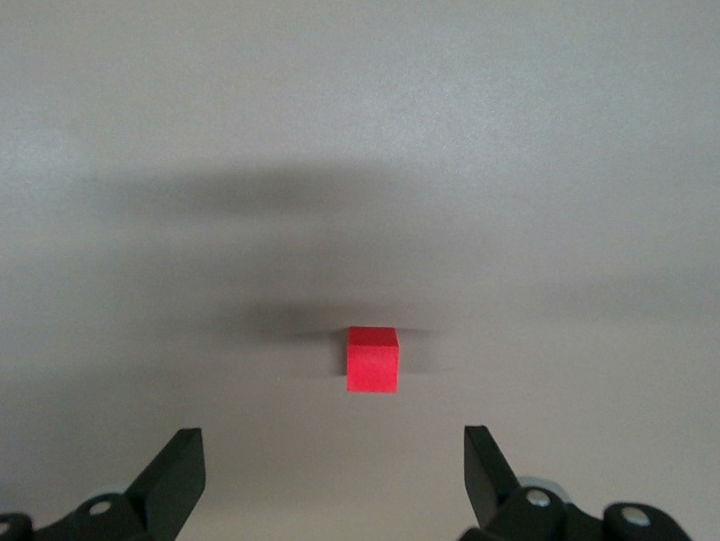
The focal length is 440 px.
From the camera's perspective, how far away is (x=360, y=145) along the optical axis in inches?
11.72

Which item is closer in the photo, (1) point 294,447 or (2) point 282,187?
(2) point 282,187

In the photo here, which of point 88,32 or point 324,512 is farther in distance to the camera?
point 324,512

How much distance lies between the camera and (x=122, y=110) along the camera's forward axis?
0.29 m

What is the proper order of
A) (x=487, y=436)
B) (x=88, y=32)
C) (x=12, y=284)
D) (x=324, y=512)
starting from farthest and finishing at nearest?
(x=324, y=512), (x=12, y=284), (x=88, y=32), (x=487, y=436)

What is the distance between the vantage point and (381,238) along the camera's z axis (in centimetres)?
31.4

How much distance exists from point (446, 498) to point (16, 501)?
359 mm

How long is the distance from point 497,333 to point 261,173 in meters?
0.21

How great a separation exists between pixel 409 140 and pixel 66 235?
0.25 metres

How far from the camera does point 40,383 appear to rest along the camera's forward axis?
0.34 meters

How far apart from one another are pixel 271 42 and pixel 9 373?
0.31m

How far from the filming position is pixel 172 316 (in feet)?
1.07

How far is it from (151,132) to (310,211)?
0.12 meters

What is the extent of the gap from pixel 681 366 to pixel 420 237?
23.1 centimetres

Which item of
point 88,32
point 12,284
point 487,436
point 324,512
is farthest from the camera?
point 324,512

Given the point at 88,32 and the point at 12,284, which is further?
the point at 12,284

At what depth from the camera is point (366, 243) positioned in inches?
12.38

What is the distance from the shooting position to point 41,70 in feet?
0.94

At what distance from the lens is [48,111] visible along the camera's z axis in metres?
0.29

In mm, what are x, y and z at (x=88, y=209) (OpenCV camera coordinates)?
(-190, -42, 308)

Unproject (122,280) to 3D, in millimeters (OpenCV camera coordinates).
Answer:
(-172, 8, 321)

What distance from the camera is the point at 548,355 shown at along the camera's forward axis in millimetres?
335

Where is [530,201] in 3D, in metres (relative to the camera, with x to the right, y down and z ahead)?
(0.119, -0.048, 0.307)
